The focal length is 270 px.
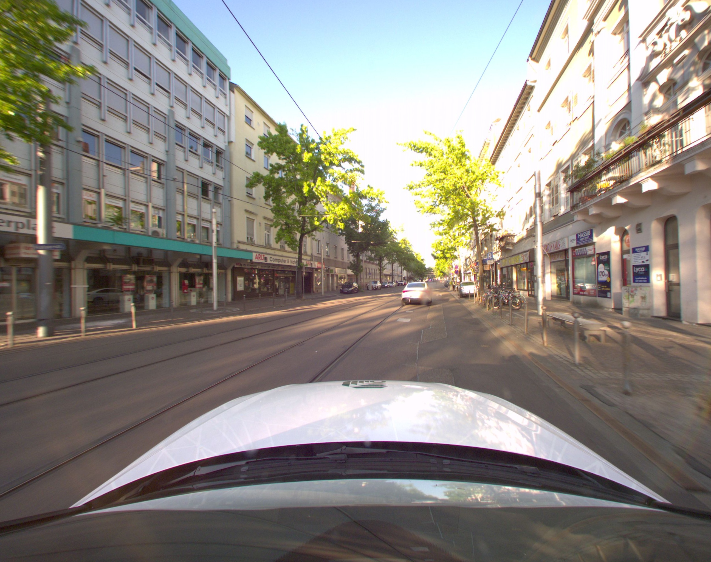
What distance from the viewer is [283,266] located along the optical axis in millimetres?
28590

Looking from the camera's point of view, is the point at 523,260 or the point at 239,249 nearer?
the point at 239,249

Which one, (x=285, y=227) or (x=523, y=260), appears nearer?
(x=523, y=260)

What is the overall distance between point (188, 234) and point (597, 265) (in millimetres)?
24140

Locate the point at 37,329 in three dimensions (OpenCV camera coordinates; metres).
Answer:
(-11.30, 1.74, 9.31)

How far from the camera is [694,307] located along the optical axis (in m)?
7.59

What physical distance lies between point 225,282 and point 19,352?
14847 mm

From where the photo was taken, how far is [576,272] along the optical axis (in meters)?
14.1

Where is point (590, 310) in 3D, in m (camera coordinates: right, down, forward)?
(10.08, 1.35, 11.65)

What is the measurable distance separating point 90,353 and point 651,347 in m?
12.4

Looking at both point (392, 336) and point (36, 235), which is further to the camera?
point (36, 235)

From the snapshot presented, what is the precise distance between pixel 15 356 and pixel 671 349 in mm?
14016

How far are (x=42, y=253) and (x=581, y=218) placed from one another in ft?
73.1

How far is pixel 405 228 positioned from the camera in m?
72.2

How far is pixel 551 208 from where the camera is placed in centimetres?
1769

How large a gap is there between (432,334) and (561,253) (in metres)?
13.7

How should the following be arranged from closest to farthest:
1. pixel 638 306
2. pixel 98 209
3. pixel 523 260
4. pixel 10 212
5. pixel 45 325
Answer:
pixel 638 306, pixel 45 325, pixel 10 212, pixel 98 209, pixel 523 260

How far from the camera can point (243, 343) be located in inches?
266

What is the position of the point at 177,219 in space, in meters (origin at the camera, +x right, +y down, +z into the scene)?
(-12.26, -3.96, 17.81)

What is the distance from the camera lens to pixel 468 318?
10952 millimetres

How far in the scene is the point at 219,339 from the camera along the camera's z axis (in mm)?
7357

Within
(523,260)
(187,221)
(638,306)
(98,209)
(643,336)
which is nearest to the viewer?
(643,336)

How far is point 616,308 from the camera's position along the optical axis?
10.9 metres
